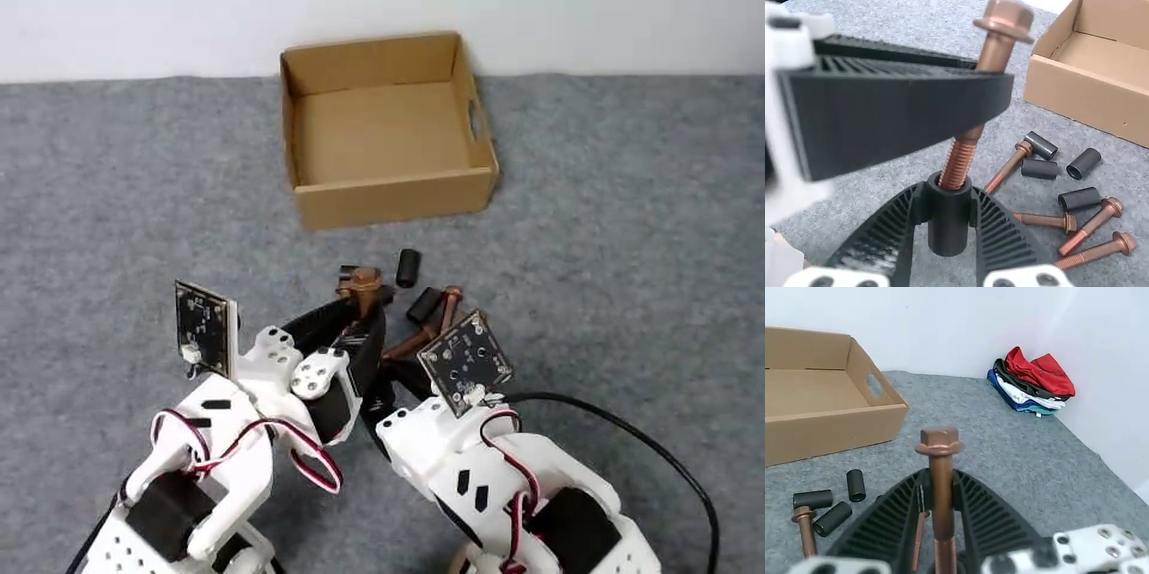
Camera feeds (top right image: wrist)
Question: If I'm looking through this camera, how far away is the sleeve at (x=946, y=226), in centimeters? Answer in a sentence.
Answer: The depth of the sleeve at (x=946, y=226) is 12.3 centimeters.

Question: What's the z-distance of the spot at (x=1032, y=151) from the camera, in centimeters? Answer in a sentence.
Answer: In this image, the depth of the spot at (x=1032, y=151) is roughly 30.0 centimeters.

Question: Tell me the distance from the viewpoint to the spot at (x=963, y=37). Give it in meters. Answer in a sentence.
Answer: Along the camera's viewing axis, the spot at (x=963, y=37) is 0.441 meters out.

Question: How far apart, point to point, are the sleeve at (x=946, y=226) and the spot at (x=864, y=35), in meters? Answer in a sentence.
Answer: The spot at (x=864, y=35) lies at a distance from the sleeve at (x=946, y=226) of about 0.434 meters.

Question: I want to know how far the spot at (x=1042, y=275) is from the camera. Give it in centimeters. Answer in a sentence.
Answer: Looking through the camera, the spot at (x=1042, y=275) is about 7.5 centimeters away.

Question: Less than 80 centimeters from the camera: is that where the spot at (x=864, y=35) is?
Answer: Yep.

